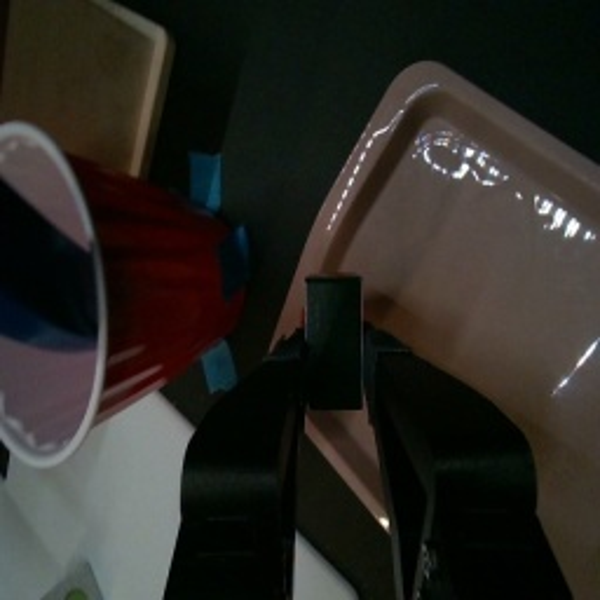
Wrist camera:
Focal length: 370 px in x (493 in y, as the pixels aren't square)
* **camera-to-spot at pixel 186,118 distance:** 0.226m
* **camera-to-pink plate at pixel 481,258 distance:** 0.165m
* **camera-to-red cup at pixel 141,258 distance:** 0.139m
